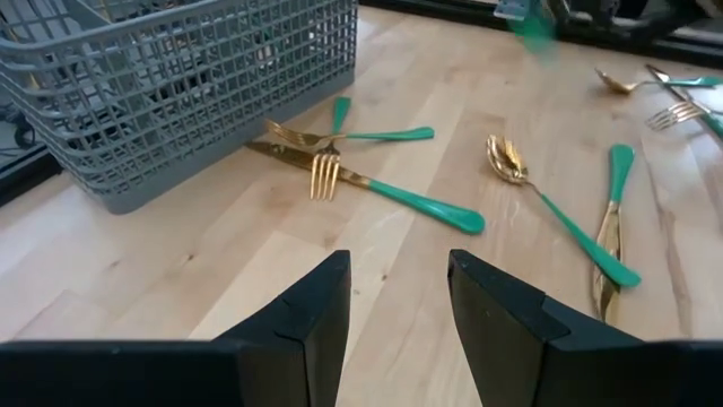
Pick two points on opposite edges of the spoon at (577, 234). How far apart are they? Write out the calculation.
Actual size ~ 16.2 cm
Opposite edges: (487, 141), (628, 286)
Apparent size = sqrt((628 - 487)**2 + (286 - 141)**2) = 202 px
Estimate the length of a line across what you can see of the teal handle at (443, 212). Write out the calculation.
Actual size ~ 9.7 cm
Opposite edges: (369, 188), (484, 226)
Apparent size = sqrt((484 - 369)**2 + (226 - 188)**2) = 121 px
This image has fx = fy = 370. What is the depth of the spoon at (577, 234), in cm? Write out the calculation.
Depth = focal length * actual size / apparent size = 370 * 16.2 / 202 = 29.7 cm
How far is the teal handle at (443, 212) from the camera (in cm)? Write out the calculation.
Depth = focal length * actual size / apparent size = 370 * 9.7 / 121 = 29.7 cm
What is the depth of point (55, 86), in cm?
21.6
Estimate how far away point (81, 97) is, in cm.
22.5
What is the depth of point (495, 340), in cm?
7.5
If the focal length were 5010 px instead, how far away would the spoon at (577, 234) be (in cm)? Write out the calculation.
Depth = focal length * actual size / apparent size = 5010 * 16.2 / 202 = 401.8 cm
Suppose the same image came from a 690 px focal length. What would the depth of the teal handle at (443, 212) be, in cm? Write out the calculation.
Depth = focal length * actual size / apparent size = 690 * 9.7 / 121 = 55.3 cm
